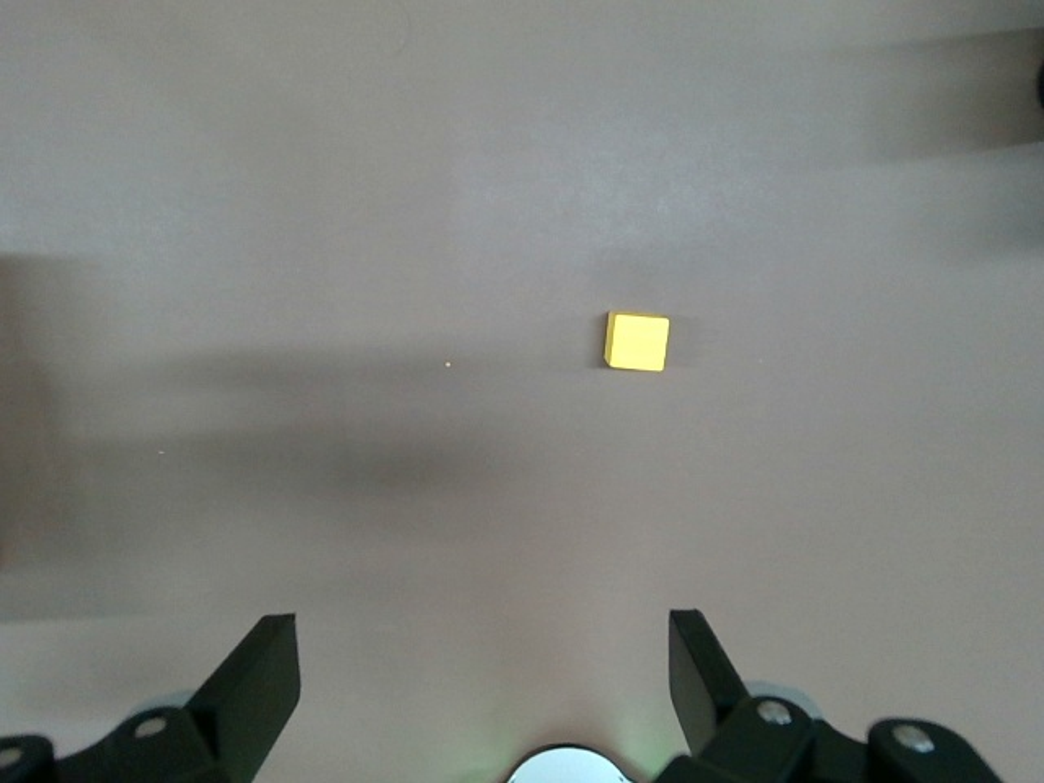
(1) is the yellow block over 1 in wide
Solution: yes
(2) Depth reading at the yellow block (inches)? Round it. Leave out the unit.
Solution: 23
